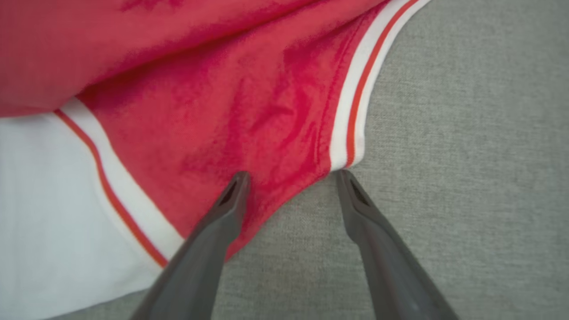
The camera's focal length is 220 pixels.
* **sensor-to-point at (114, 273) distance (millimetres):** 98
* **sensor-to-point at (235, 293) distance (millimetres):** 96
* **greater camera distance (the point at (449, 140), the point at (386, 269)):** point at (449, 140)
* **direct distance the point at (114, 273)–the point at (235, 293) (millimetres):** 57
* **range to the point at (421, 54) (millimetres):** 122
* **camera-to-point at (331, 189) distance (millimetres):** 104
